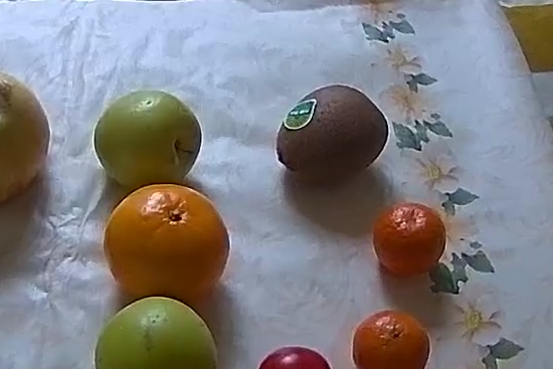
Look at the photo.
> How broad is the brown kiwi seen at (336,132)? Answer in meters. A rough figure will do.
0.06 meters.
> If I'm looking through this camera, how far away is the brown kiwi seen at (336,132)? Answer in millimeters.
384 millimeters.
